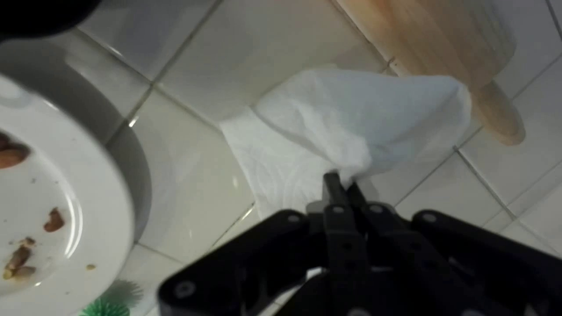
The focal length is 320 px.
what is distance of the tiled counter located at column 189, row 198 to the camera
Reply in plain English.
The z-distance from the camera to the tiled counter located at column 189, row 198 is 24.4 centimeters.
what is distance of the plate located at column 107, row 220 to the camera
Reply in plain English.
The z-distance from the camera to the plate located at column 107, row 220 is 21.5 centimeters.
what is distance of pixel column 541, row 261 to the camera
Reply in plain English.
The z-distance from the camera to pixel column 541, row 261 is 9.7 centimeters.
